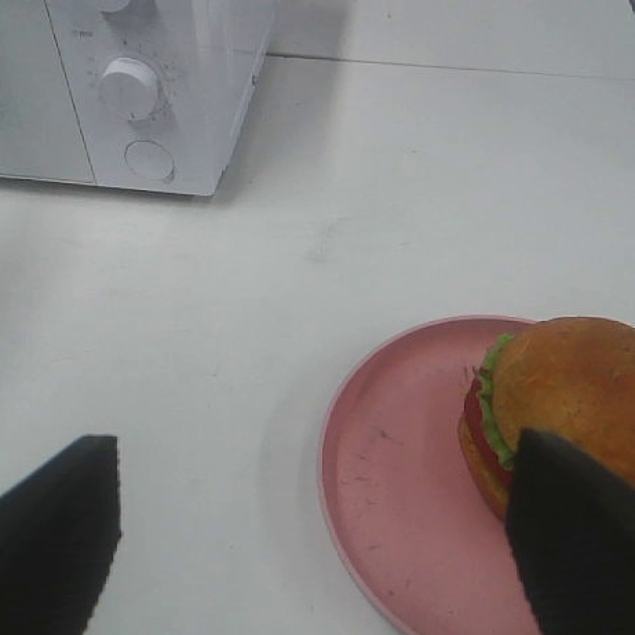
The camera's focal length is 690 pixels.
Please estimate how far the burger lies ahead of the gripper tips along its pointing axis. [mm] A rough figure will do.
166 mm
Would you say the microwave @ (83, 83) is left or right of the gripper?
Left
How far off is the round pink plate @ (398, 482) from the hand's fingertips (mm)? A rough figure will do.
276 mm
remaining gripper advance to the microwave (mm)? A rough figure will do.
391 mm
